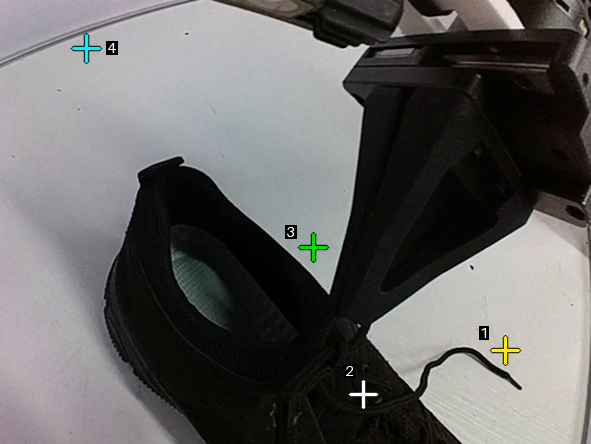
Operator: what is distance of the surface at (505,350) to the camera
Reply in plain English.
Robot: Depth: 28.8 cm.
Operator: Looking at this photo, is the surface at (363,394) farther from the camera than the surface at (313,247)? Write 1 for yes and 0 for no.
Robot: 0
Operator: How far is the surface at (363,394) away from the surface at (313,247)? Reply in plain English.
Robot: I'd say 17.2 cm.
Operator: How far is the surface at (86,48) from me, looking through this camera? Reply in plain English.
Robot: I'd estimate 39.6 cm.
